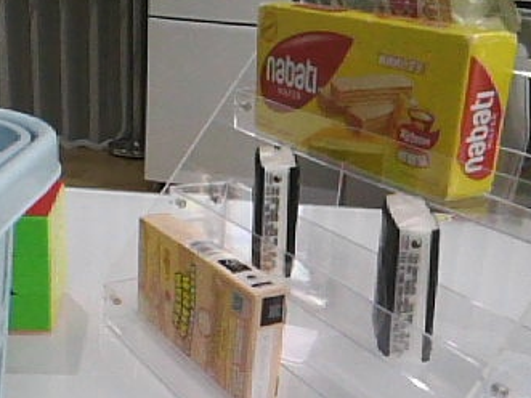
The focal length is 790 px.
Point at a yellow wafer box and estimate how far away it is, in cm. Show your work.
Location: (395, 97)
Opposite edges: (369, 172), (390, 16)
Apparent span = √((390 - 369)² + (172 - 16)²) = 157 px
Actual span ≈ 9.2 cm
Depth = focal length × actual span / apparent span = 790 × 9.2 / 157 = 46.3 cm
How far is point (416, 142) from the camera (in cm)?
45.3
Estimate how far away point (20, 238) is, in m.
0.544
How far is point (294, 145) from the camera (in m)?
0.552
